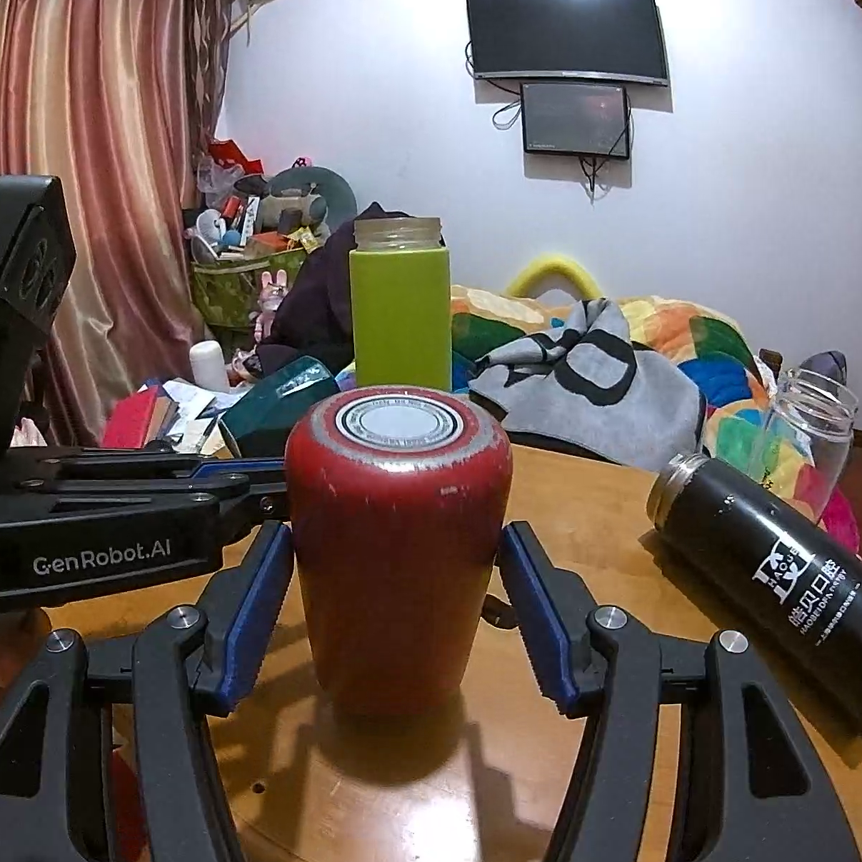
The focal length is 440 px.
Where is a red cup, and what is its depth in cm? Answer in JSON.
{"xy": [399, 478], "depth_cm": 9.5}
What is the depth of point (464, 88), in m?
1.394
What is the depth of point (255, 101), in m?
1.782
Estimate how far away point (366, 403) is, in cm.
12.5
